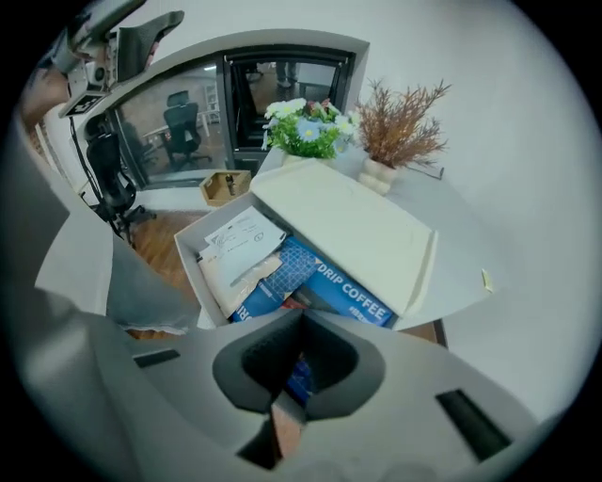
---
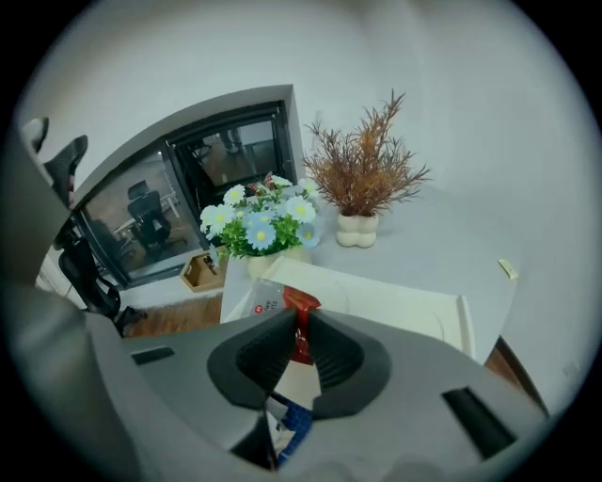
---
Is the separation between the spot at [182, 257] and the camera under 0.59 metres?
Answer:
no
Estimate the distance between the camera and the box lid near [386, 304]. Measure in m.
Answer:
0.13
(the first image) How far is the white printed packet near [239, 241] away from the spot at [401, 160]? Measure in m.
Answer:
0.35
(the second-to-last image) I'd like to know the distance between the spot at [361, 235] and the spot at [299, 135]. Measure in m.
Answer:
0.19
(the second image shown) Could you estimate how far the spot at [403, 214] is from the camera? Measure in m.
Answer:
0.40
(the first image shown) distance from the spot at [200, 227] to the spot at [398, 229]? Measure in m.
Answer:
0.25
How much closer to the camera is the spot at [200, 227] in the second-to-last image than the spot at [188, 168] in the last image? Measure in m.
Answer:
0.73
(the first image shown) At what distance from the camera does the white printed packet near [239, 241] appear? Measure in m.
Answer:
0.16
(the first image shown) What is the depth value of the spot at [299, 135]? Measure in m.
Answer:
0.20
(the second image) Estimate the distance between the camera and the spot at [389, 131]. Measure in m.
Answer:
0.71
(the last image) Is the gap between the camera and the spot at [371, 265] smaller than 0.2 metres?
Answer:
no
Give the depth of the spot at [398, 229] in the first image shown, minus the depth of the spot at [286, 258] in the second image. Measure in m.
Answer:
-0.04
